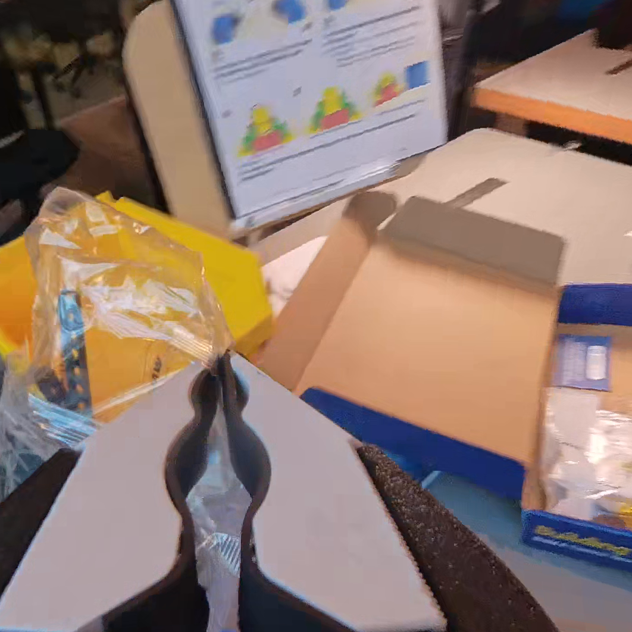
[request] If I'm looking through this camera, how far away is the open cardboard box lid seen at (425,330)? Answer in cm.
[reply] About 55.6cm from the camera.
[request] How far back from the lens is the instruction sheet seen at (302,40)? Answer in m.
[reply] Maybe 0.591m.
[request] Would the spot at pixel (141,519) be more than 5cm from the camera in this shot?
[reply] yes
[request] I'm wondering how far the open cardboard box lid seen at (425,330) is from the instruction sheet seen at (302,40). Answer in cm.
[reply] That's roughly 34.1cm.
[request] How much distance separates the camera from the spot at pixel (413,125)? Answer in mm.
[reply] Depth: 667mm.
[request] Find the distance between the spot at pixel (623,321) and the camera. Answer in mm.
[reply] The depth is 648mm.
